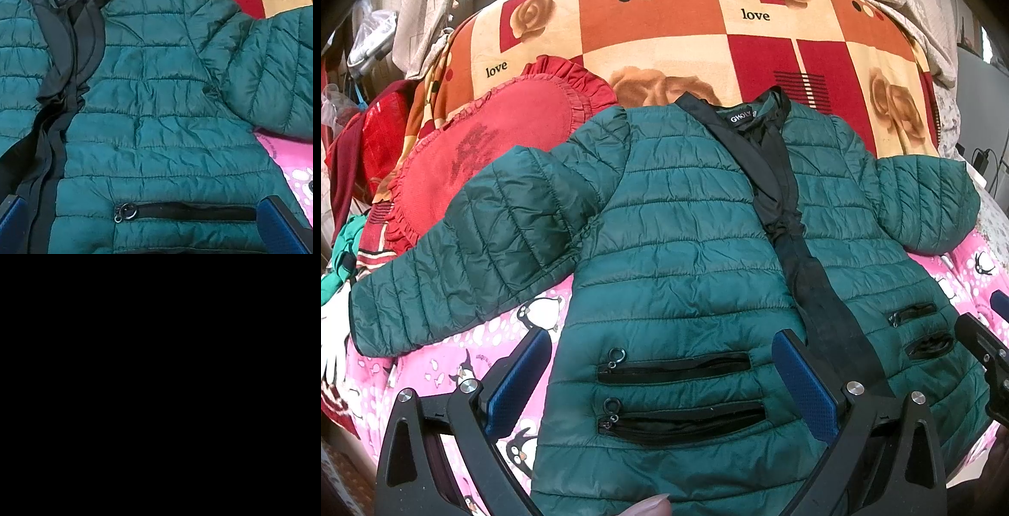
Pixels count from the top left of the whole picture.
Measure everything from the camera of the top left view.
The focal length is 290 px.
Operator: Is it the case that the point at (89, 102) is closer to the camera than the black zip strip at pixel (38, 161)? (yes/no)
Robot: No.
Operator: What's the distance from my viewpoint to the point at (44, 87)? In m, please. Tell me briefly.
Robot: It's roughly 0.324 m from the lens.
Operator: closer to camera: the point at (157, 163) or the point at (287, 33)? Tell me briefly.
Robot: The nearer one is the point at (157, 163).
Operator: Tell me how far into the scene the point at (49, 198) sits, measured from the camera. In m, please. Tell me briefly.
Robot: It's about 0.214 m away.
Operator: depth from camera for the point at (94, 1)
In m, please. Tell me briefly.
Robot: About 0.363 m.
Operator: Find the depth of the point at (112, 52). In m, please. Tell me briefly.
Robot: About 0.354 m from the camera.
